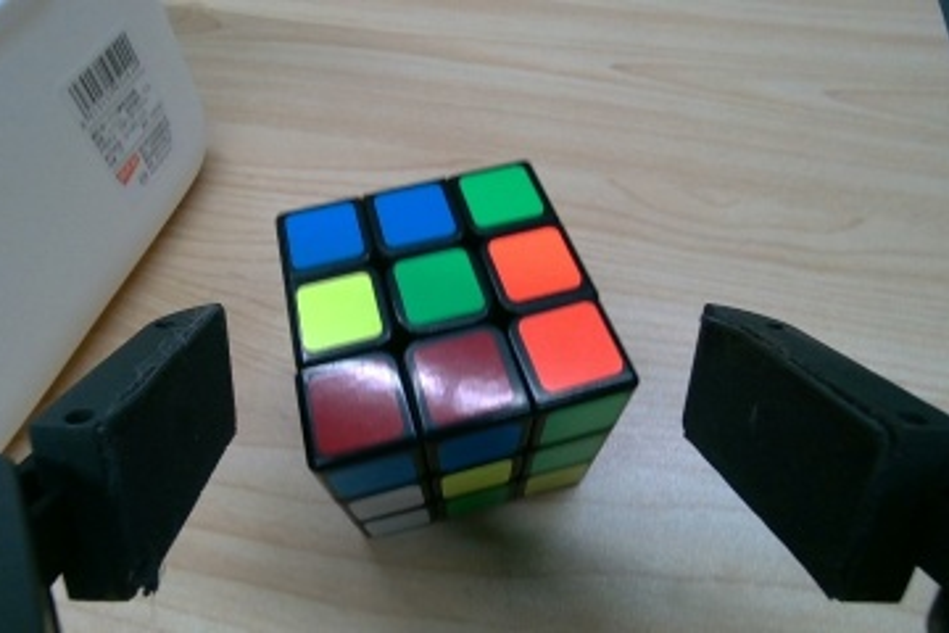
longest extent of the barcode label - 3.5 centimetres
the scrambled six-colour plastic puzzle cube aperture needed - 5.4 centimetres
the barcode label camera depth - 15.1 centimetres
